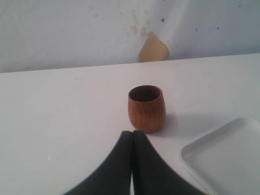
To pick up the wooden cup near (146, 107), how wide is it across? [mm] Digits only.
Answer: 72
If I'm looking through this camera, how far away is the wooden cup near (146, 107)? [mm] Digits only.
Answer: 359
